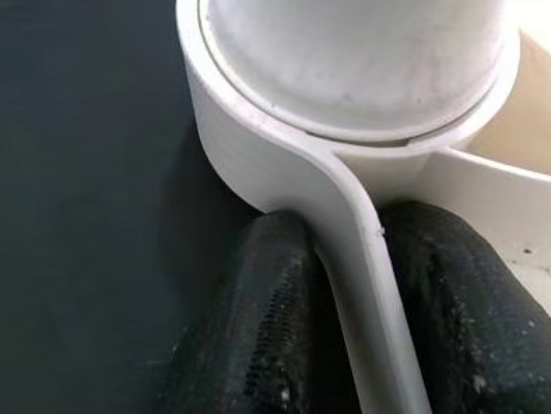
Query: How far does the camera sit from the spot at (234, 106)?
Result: 9.0 centimeters
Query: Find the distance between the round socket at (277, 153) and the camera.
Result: 8.9 centimeters
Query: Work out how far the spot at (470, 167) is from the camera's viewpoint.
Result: 9.2 centimeters
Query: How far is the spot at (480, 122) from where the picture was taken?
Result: 9.4 centimeters
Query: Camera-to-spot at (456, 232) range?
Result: 8.5 centimeters
